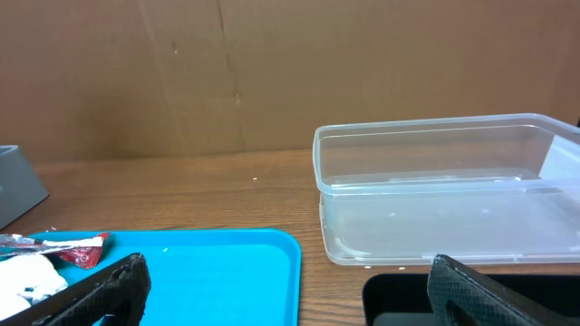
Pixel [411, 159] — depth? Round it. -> 18 in
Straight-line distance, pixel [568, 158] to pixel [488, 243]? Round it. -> 6 in
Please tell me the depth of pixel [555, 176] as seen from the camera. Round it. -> 15 in
